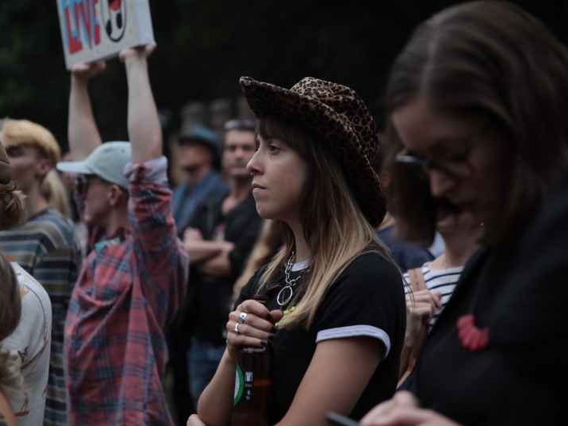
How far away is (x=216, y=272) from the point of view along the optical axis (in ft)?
19.0

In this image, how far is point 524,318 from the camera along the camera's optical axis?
1341mm

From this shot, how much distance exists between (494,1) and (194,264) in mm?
4510

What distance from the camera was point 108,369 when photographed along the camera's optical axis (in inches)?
151

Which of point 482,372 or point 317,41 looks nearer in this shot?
point 482,372

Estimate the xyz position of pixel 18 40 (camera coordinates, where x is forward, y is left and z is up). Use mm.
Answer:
(12240, 4400, 2862)

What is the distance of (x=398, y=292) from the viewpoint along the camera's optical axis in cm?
243

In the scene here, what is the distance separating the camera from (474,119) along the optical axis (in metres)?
1.54

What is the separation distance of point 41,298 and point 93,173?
157 centimetres

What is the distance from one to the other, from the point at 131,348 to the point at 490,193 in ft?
8.69

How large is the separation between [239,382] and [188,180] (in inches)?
235

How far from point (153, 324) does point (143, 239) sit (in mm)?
472

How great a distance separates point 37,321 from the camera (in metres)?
2.73

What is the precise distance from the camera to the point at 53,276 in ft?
14.7

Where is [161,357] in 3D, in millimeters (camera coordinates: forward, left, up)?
(3965, 656, -776)

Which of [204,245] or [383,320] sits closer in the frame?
[383,320]

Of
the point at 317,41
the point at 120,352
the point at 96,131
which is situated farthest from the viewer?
the point at 317,41

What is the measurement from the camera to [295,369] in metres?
2.39

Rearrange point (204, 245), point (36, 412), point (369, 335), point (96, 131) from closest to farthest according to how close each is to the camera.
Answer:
point (369, 335), point (36, 412), point (96, 131), point (204, 245)

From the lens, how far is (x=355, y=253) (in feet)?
8.17

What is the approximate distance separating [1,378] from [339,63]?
845 centimetres

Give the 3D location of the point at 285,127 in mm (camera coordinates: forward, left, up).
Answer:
(2639, -6, 305)

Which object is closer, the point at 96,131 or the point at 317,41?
the point at 96,131
